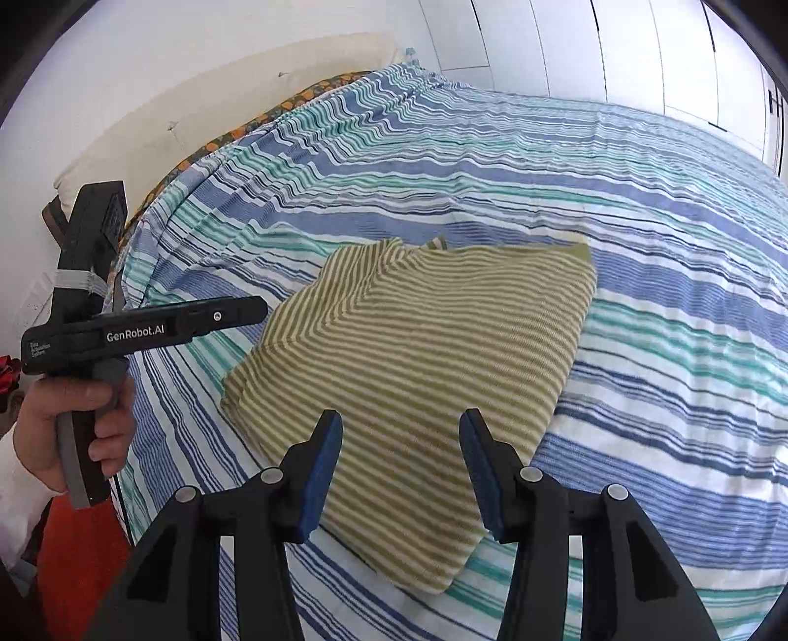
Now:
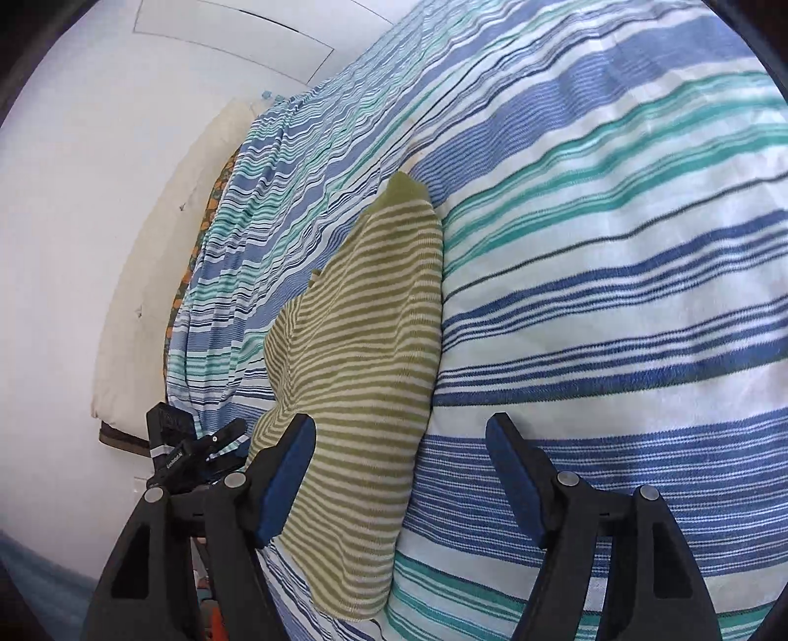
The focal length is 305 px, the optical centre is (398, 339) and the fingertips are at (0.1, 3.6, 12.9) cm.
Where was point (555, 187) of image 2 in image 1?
[673, 342]
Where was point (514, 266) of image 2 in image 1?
[642, 364]
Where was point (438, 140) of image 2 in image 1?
[604, 243]
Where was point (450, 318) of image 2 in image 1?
[591, 364]
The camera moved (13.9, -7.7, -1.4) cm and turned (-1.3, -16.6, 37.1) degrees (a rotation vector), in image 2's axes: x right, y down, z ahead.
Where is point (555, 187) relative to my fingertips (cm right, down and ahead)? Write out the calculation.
Same point in image 1: (673, 342)
Lens distortion: too large to triangulate
Estimated depth ~ 11.6 cm
Right of the camera ~ 7.4 cm
Down from the camera ~ -7.1 cm
From the fingertips = (right, down, depth) - fingertips = (7.4, -7.1, 11.6) - (0.1, 3.6, 12.9) = (7.3, -10.7, -1.3) cm
If I closed now, would that point be between the fingertips? no
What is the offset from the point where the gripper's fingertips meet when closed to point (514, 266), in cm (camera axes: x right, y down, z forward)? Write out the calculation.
Same point in image 1: (642, 364)
Lens distortion: too large to triangulate
Estimated depth ~ 12.9 cm
Right of the camera ~ 5.3 cm
Down from the camera ~ -3.3 cm
From the fingertips = (right, down, depth) - fingertips = (5.3, -3.3, 12.9) - (0.1, 3.6, 12.9) = (5.2, -6.9, 0.0) cm
If I closed now, would that point be between the fingertips? no
